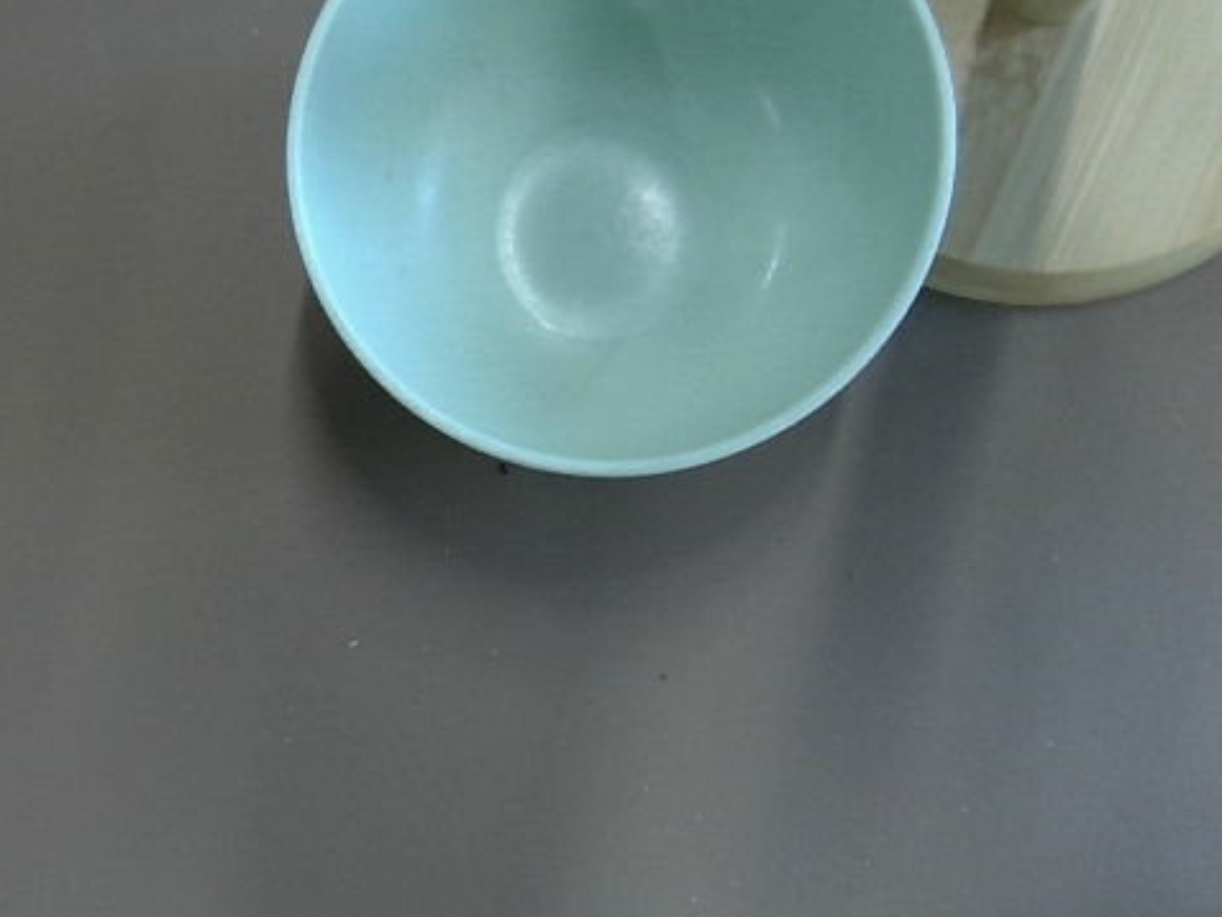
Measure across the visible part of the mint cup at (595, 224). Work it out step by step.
True size ≈ 13.0 cm
Opposite edges: (295, 224), (944, 224)
Size in pixels = 944 - 295 = 649 px
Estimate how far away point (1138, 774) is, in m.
0.282
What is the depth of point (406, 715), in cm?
29.9
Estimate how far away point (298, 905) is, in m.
0.301
